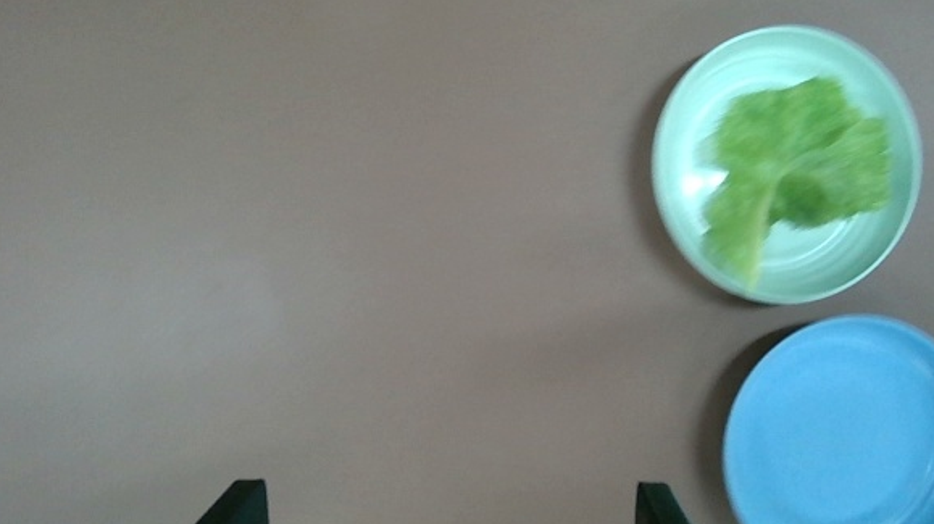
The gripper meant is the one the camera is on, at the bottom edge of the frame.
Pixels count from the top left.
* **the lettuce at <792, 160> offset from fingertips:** right 23.0 cm, up 12.4 cm, forward 30.1 cm
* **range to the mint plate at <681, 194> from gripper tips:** 35.0 cm
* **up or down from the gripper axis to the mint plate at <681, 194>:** up
